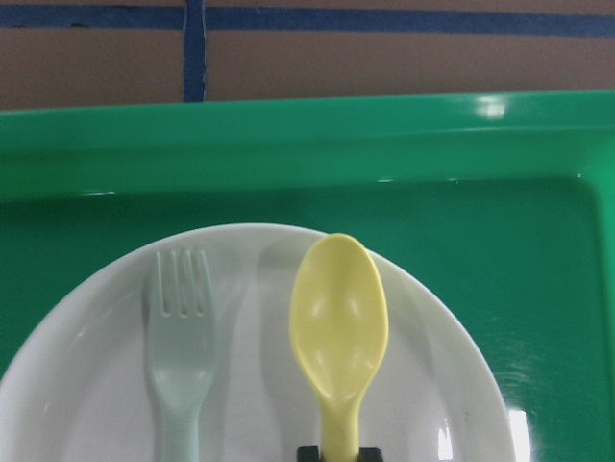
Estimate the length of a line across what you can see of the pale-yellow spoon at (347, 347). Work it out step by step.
Physical size ~ 3.3 cm
Edge pixels: (292, 347), (386, 347)
Apparent size = 386 - 292 = 94 px
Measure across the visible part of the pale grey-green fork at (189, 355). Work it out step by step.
Physical size ~ 2.6 cm
Edge pixels: (145, 355), (217, 355)
Apparent size = 217 - 145 = 72 px
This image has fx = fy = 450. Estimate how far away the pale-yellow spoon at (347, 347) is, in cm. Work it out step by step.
Depth = focal length * physical size / apparent size = 450 * 3.3 / 94 = 15.8 cm
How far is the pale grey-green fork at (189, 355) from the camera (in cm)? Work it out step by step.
Depth = focal length * physical size / apparent size = 450 * 2.6 / 72 = 16.2 cm
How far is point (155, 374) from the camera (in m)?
0.16
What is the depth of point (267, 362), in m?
0.17
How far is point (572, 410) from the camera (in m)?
0.18
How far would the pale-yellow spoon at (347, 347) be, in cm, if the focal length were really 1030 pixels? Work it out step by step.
Depth = focal length * physical size / apparent size = 1030 * 3.3 / 94 = 36.2 cm
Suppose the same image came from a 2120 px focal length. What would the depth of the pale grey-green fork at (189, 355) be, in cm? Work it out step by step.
Depth = focal length * physical size / apparent size = 2120 * 2.6 / 72 = 76.6 cm
